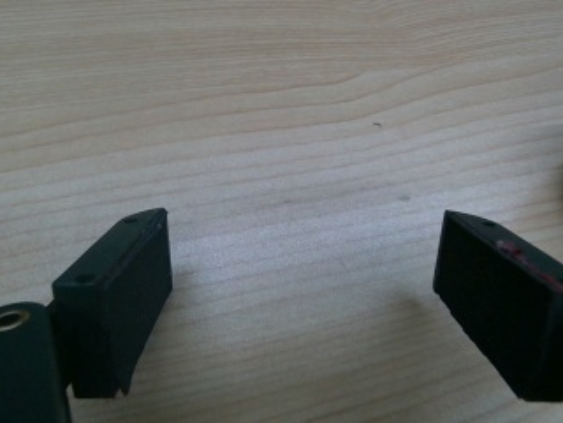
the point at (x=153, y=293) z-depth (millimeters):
79
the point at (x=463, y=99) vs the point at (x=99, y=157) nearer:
point at (x=99, y=157)
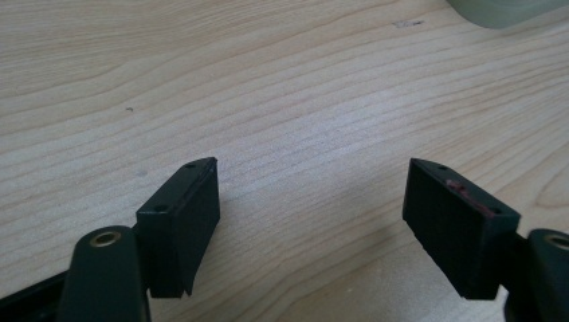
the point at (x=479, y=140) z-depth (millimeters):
131
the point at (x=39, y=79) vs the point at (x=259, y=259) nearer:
point at (x=259, y=259)
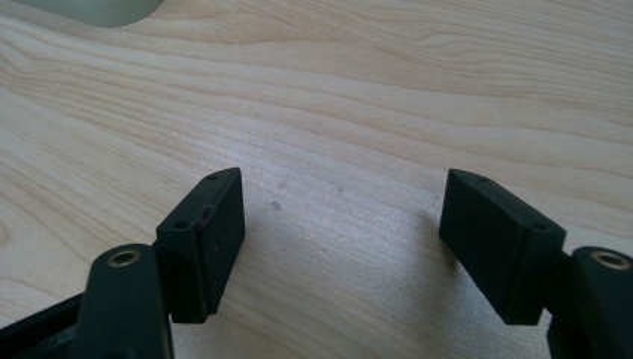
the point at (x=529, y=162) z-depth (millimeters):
118
